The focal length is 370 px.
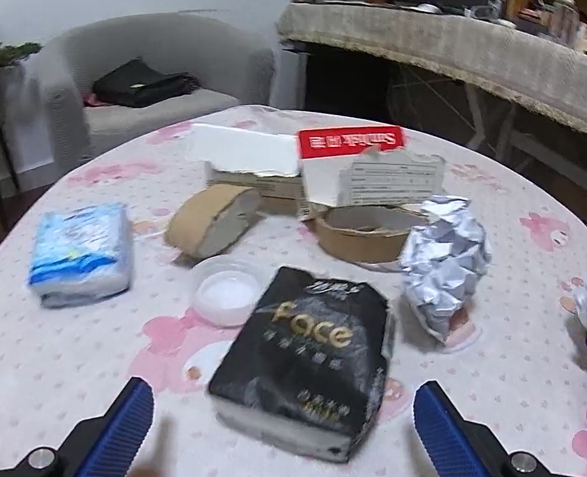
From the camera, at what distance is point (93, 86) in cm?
116.5

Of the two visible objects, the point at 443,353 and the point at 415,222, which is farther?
the point at 415,222

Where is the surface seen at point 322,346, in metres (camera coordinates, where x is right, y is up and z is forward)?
(0.011, -0.038, 0.128)

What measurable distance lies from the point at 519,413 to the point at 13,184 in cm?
181.5

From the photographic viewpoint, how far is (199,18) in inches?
48.50

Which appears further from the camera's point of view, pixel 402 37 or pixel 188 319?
pixel 402 37

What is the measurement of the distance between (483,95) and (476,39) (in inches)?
11.38

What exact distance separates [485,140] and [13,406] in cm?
137.8

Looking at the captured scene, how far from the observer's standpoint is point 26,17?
3.278 feet

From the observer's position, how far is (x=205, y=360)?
143mm

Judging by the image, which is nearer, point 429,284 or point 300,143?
point 429,284

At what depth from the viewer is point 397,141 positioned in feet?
0.76

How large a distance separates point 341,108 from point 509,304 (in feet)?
5.21

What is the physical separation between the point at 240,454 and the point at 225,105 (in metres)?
1.11

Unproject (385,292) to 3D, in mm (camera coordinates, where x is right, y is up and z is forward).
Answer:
(47, -27, 185)

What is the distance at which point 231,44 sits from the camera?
1.09m

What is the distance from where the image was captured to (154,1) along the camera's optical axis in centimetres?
125.1

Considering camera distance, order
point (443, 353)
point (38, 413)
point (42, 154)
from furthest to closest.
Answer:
point (42, 154) → point (443, 353) → point (38, 413)

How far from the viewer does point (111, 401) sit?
0.400 ft

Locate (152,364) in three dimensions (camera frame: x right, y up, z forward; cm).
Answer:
(-5.8, -5.1, 13.9)

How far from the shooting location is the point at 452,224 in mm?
145

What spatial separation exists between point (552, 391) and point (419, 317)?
7.9 centimetres

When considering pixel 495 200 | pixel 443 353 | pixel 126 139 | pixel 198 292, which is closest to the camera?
pixel 443 353
